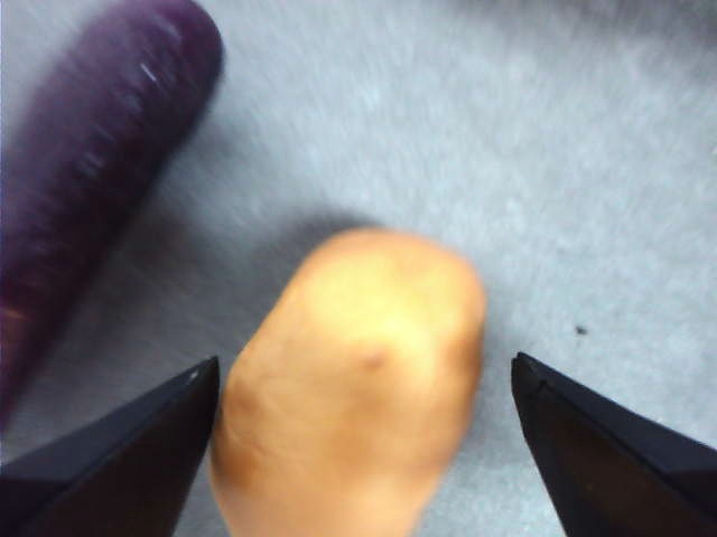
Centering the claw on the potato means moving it 0.3 cm left and 1.4 cm up.
